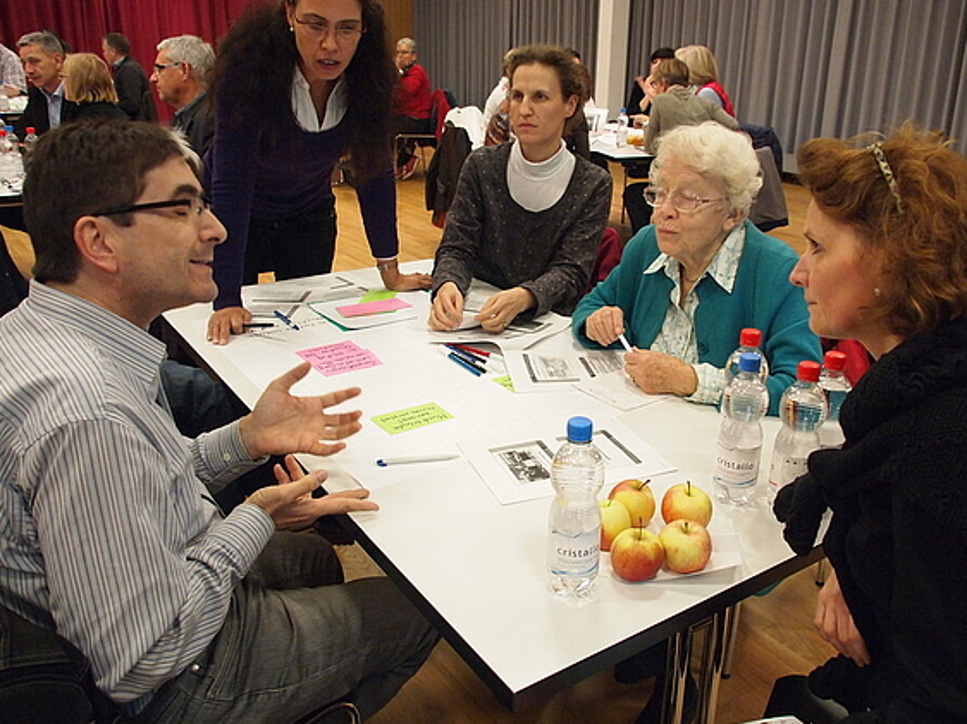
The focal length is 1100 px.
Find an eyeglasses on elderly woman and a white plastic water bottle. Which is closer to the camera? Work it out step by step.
Eyeglasses on elderly woman: at (678, 200), depth: about 179.0 cm
White plastic water bottle: at (575, 511), depth: about 126.2 cm
Compare the depths: 126.2 < 179.0
Answer: white plastic water bottle
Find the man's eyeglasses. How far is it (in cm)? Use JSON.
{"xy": [184, 203], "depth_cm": 137.6}
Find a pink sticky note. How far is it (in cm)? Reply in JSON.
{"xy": [339, 358], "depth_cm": 185.1}
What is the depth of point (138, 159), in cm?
133.0
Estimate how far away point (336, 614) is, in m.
1.40
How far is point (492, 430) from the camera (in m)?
1.60
